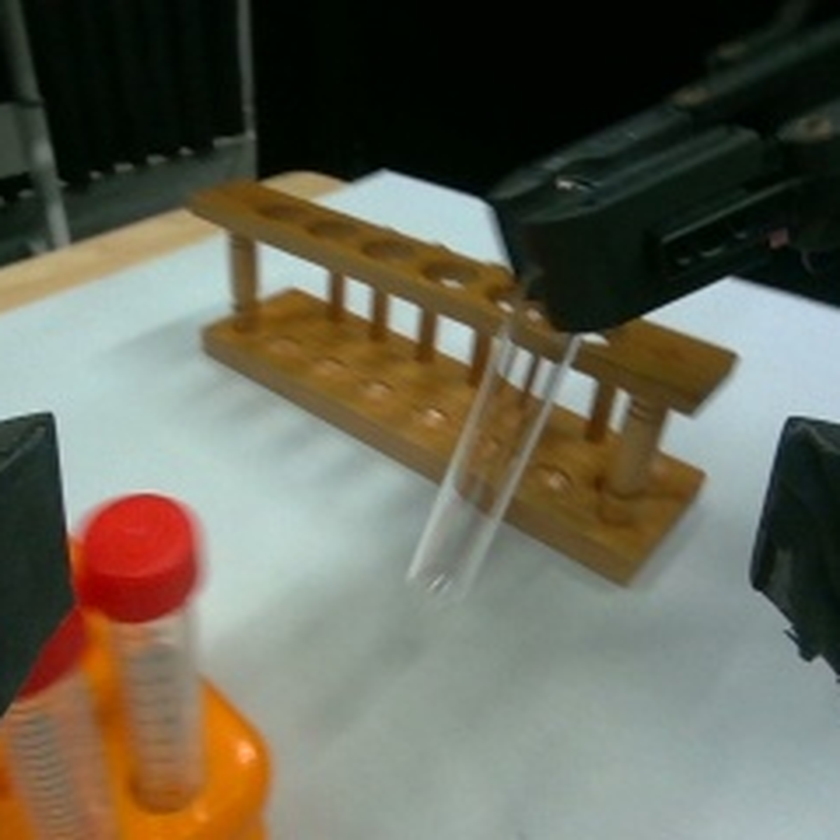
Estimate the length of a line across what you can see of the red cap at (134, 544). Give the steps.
Real size ≈ 2.2 cm
Edge pixels: (134, 495), (134, 621)
Size in the image = 621 - 495 = 126 px
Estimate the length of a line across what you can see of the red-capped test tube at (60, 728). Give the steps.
Real size ≈ 1.6 cm
Edge pixels: (4, 738), (97, 723)
Size in the image = √((97 - 4)² + (738 - 723)²) = 94 px
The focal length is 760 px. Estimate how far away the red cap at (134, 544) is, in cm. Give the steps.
Distance from the camera = focal length × real size / size in the image = 760 × 2.2 / 126 = 13.3 cm
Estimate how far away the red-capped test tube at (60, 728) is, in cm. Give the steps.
Distance from the camera = focal length × real size / size in the image = 760 × 1.6 / 94 = 12.9 cm
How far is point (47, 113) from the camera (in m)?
2.114
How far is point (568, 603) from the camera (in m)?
0.272
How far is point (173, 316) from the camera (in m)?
0.435
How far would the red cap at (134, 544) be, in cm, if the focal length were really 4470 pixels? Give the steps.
Distance from the camera = focal length × real size / size in the image = 4470 × 2.2 / 126 = 78.0 cm
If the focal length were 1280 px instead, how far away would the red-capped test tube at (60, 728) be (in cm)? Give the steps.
Distance from the camera = focal length × real size / size in the image = 1280 × 1.6 / 94 = 21.8 cm
